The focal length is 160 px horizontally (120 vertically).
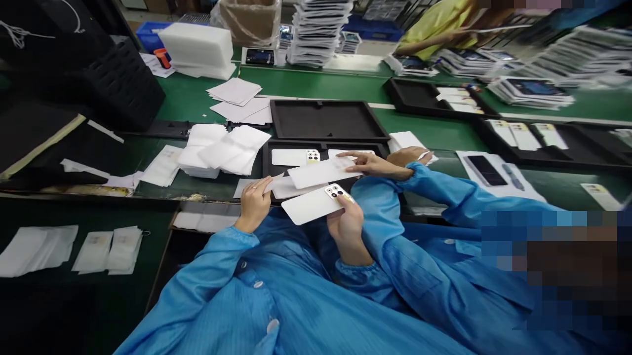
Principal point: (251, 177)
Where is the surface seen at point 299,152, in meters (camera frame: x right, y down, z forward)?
(0.167, -0.117, 0.543)

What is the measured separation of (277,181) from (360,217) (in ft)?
0.812

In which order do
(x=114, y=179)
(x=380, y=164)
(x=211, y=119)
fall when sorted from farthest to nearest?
(x=211, y=119)
(x=114, y=179)
(x=380, y=164)

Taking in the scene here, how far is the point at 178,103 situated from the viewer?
654mm

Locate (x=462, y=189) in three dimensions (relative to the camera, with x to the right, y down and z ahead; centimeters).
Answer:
(51.8, 3.9, 38.2)

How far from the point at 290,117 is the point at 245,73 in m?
0.598

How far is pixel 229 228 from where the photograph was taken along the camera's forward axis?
384 mm

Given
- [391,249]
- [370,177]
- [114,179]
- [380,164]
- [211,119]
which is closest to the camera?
[391,249]

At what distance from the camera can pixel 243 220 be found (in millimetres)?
391

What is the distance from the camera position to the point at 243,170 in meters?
0.393

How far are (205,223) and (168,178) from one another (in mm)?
313

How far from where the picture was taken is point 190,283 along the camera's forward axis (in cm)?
30.0

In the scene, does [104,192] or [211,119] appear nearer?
[104,192]

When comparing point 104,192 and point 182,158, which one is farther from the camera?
point 104,192

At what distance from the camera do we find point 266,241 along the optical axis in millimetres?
562

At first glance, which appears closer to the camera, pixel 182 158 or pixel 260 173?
pixel 182 158

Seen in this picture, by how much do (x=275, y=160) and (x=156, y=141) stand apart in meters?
0.444

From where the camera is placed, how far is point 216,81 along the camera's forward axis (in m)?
0.746

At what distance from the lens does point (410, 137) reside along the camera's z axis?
1.964ft

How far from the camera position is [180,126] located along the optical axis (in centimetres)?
59.0

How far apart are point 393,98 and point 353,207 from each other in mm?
865

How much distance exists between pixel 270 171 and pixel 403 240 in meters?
0.383

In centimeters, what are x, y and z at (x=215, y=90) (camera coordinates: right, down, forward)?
(-16.1, -52.3, 70.0)
